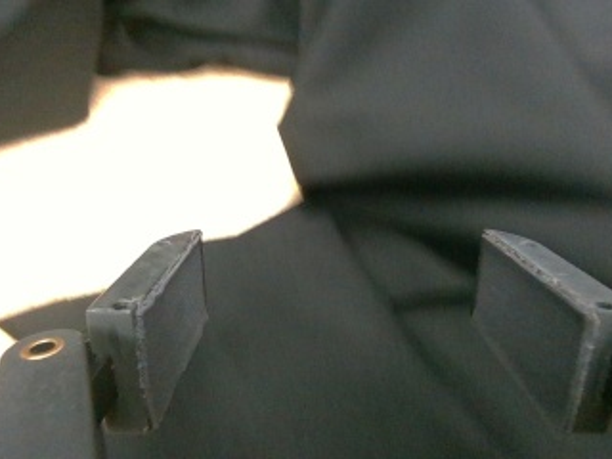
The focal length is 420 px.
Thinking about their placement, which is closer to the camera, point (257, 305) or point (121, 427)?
point (121, 427)

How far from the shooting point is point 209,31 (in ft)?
0.597

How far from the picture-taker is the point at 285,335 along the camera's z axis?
0.143 metres

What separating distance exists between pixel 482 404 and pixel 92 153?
173 millimetres

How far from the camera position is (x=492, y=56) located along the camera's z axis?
0.526ft

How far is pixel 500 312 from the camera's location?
0.089 m

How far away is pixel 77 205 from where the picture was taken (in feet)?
0.529

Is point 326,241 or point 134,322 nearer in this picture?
point 134,322

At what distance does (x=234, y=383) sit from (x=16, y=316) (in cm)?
8.1

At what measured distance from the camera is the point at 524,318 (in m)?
0.082

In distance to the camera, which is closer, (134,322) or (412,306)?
(134,322)

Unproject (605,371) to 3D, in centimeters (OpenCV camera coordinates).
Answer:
(4.9, 2.3, 6.8)

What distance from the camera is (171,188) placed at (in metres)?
0.166

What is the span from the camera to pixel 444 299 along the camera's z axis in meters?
0.139

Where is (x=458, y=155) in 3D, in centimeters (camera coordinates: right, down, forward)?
(5.4, -2.6, 14.7)

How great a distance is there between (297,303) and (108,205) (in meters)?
0.083

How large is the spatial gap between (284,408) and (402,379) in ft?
0.130

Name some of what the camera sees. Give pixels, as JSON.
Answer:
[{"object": "shorts", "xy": [496, 125]}]
